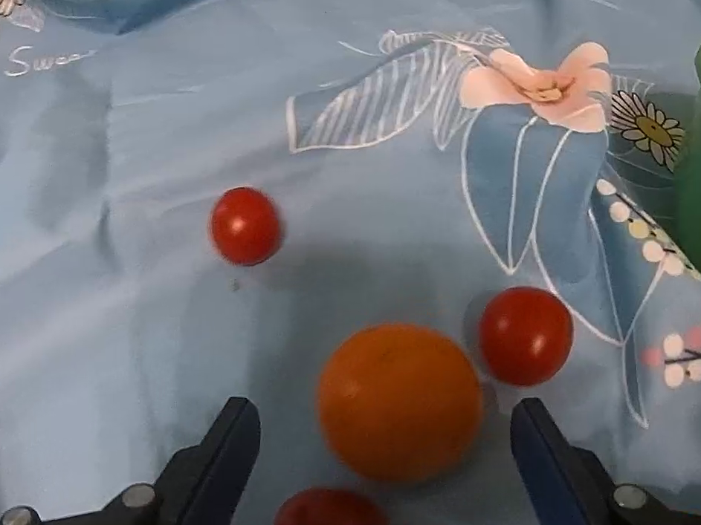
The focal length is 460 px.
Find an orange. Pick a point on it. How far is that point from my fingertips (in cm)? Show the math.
Where the fingertips would meet: pixel (392, 408), depth ~ 13.1 cm
Orange: pixel (397, 392), depth ~ 11.0 cm
Forward = object depth - fingertip depth = 11.0 - 13.1 = -2.1 cm
Right of the fingertips ~ 0.1 cm
Down from the fingertips ~ -1.0 cm
Straight-line distance = sqrt(forward**2 + right**2 + down**2) = sqrt((-2.1)**2 + 0.1**2 + (-1.0)**2) = 2.3 cm
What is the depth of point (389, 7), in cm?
27.9
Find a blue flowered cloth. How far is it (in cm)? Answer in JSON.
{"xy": [463, 113], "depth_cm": 18.4}
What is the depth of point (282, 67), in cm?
23.6
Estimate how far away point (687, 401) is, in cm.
12.5
